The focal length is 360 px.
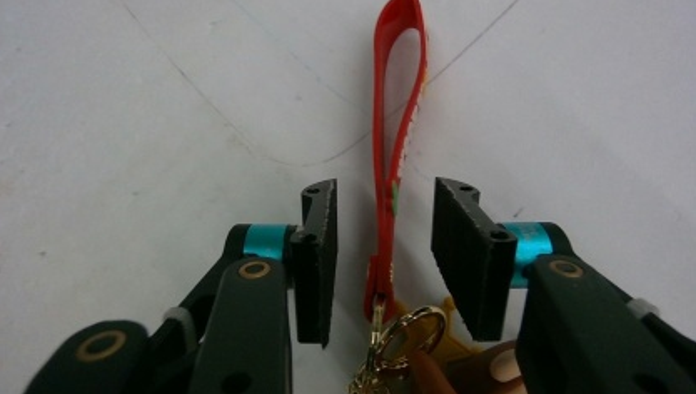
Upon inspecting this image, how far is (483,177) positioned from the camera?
0.400ft

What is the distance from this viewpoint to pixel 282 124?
5.24 inches

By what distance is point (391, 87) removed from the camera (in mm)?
134

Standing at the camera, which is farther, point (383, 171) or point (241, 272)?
point (383, 171)

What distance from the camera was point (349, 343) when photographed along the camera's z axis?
112mm

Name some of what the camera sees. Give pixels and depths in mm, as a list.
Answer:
- red strap (396, 132): 129 mm
- clasp (396, 348): 93 mm

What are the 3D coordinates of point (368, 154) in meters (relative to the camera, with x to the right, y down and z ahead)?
(0.007, -0.015, 0.127)

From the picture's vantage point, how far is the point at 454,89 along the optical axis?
0.131 m

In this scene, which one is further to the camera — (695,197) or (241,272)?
(695,197)

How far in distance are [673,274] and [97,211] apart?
0.191 m

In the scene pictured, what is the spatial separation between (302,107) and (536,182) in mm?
85

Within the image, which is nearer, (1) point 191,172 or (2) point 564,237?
(2) point 564,237

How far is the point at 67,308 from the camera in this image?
12.2cm

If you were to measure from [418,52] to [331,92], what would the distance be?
0.036 metres

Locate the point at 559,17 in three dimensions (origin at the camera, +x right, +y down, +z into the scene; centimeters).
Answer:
(8.0, -6.8, 13.5)

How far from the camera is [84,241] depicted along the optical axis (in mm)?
128

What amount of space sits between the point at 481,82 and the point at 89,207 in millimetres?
149

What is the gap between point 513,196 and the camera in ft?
0.392
